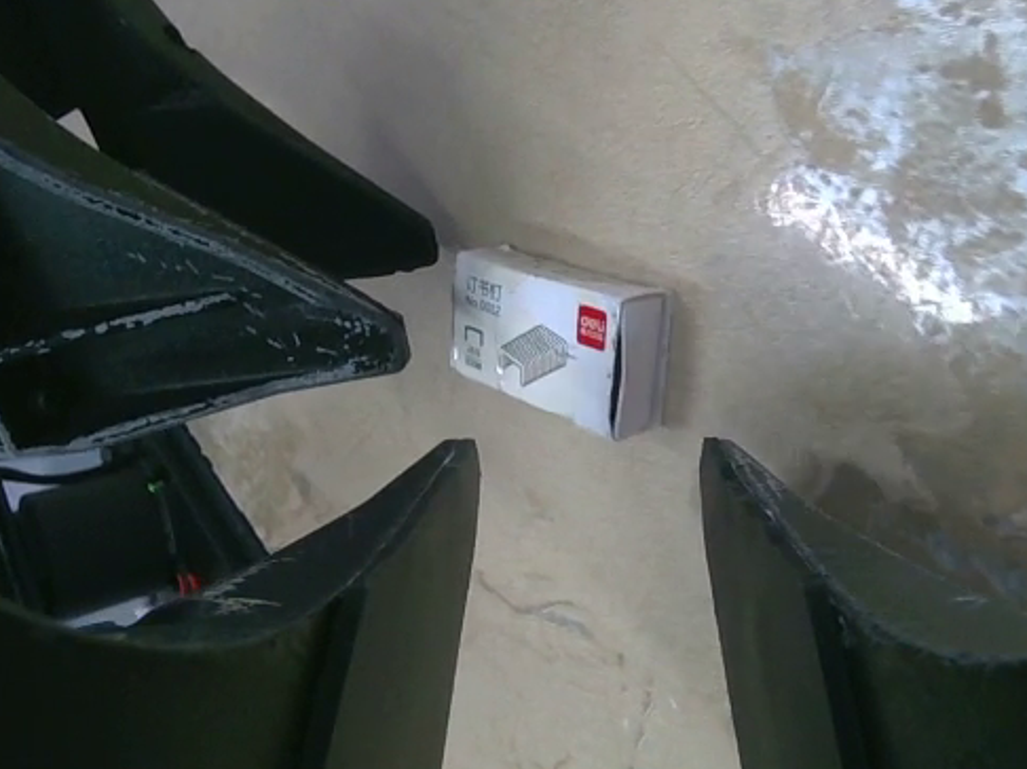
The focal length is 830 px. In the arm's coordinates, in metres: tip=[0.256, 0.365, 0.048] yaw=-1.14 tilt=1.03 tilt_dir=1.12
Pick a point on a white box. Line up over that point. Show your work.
White box: at (565, 339)
Spot straight below the gripper: (710, 425)
Gap right in the image ≈ -0.026 m
Gap up in the image ≈ 0.017 m
Image right, in the arm's axes = (cos(yaw), sin(yaw)) = (cos(-1.14), sin(-1.14)) = (0.418, -0.909)
Image up, in the arm's axes = (-sin(yaw), cos(yaw)) = (0.909, 0.418)
Move = gap right × image right + gap up × image up = -0.026 × (0.418, -0.909) + 0.017 × (0.909, 0.418) = (0.005, 0.031) m
New position = tip + move = (0.256, 0.365) + (0.005, 0.031) = (0.261, 0.396) m
Distance to move = √(0.005² + 0.031²) = 0.031 m
Already lined up (within 0.02 m)? 0.031 ≥ 0.02, so no
